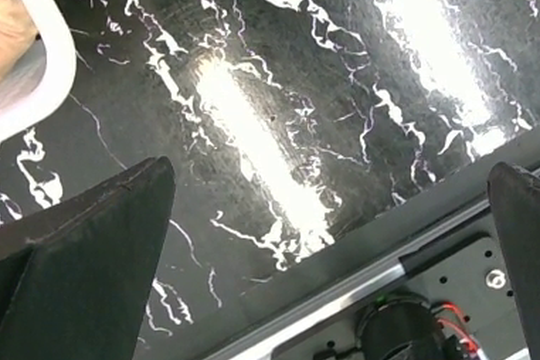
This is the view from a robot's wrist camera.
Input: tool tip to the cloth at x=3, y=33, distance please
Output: approximately 10.1 in
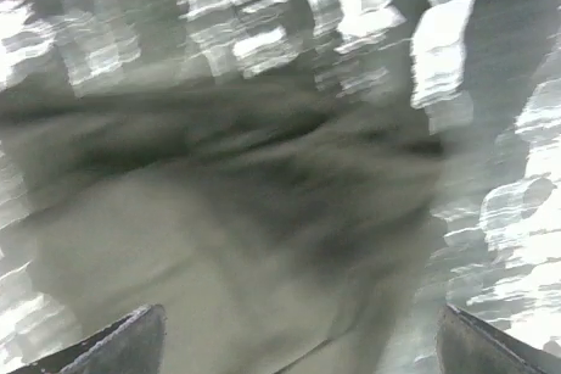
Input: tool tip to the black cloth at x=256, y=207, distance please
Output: approximately 5.9 in
